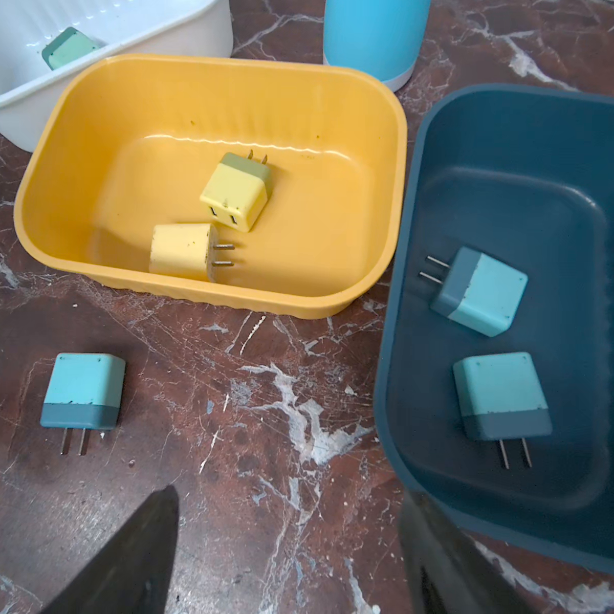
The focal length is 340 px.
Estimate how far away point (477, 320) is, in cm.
22.2
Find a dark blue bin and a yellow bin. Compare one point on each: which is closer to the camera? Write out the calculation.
Dark blue bin: pixel (571, 184), depth ≈ 25.8 cm
Yellow bin: pixel (149, 118), depth ≈ 29.3 cm
Depths: 25.8 < 29.3
Closer to the camera: dark blue bin
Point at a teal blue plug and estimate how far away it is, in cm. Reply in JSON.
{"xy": [84, 393], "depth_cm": 22.5}
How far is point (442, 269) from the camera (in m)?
0.253
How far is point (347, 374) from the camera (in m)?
0.242
